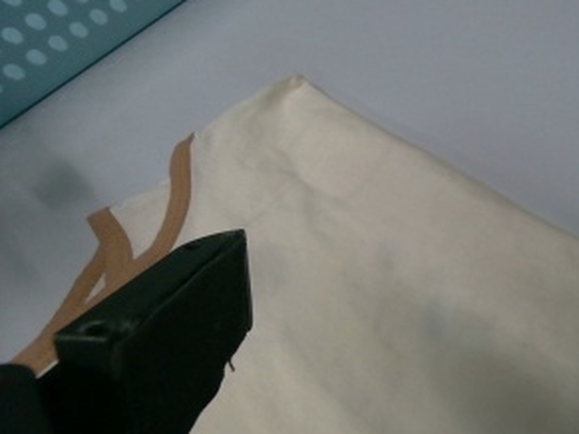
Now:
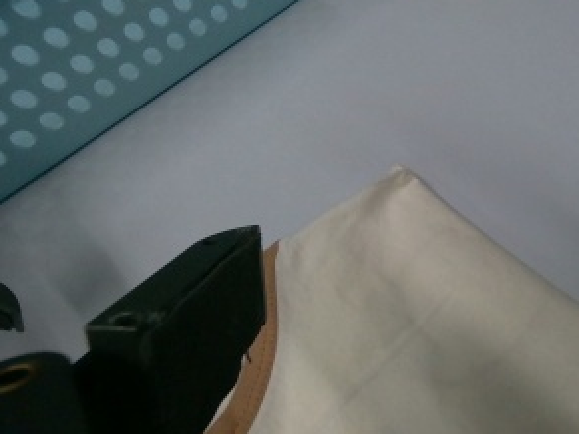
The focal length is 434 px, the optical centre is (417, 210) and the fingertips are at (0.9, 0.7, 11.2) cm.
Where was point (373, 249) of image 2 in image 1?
[269, 132]
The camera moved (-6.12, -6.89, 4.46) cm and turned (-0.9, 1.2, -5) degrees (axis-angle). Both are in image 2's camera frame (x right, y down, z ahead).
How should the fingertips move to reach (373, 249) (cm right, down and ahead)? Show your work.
In image 1: (269, 132)
Lens distortion: small
With the camera's turn undone = (269, 132) rotated by (0.9, -1.2, 5) degrees = (266, 111)
Shift in y = 111 - 249 = -138 px
Pixels from centre = 111 - 210 = -99 px
Depth = (focal length * move down - pixels from centre * move ahead) / shift = (434 * (-6.89) - (-99) * 4.46) / (-138) = (-2990.26 - (-441.54)) / (-138) = -2548.72 / (-138) = 18.5 cm
Right of the camera = (x - centre x) * depth / focal length = (373 - 417) * 18.5 / 434 = -1.9 cm
Down from the camera = (y - centre y) * depth / focal length = (249 - 210) * 18.5 / 434 = 1.7 cm
Offset = (right, down, depth) - fingertips = (-1.9, 1.7, 18.5) - (0.9, 0.7, 11.2) = (-2.8, 1.0, 7.3) cm
Between the fingers? no
